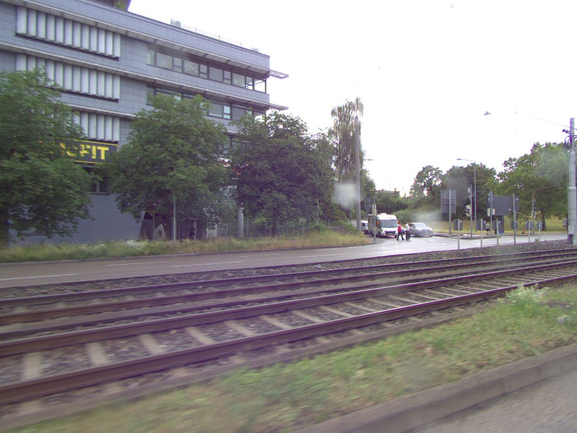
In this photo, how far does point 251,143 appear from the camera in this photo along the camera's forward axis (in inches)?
1109

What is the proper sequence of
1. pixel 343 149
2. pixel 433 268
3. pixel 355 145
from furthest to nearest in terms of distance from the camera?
pixel 343 149 → pixel 355 145 → pixel 433 268

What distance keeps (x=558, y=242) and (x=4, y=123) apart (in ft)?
106

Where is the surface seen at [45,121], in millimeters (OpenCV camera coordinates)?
(-14616, -5468, 21450)

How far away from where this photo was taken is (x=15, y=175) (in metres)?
18.1

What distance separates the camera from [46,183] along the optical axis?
16559 millimetres

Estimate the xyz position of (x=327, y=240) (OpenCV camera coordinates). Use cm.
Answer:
(292, 172, 2695)

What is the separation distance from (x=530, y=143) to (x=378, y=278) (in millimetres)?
78957

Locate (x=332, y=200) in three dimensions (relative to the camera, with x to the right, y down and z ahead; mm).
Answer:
(5492, -1986, 45017)

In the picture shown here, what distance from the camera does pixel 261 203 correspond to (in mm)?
28315

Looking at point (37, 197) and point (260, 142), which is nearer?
point (37, 197)

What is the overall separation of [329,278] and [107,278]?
553cm

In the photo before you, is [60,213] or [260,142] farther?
[260,142]

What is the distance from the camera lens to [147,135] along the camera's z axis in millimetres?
22943

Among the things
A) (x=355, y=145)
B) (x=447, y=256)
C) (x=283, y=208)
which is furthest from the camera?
(x=355, y=145)

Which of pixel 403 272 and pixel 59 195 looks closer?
pixel 403 272

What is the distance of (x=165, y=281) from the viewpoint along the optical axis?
8.62 metres

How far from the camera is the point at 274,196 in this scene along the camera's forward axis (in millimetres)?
25944

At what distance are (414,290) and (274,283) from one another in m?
3.22

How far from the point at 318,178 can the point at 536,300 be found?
2193 cm

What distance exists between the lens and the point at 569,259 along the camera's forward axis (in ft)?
46.9

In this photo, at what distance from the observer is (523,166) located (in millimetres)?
69195

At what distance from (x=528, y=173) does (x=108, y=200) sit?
68.2 metres
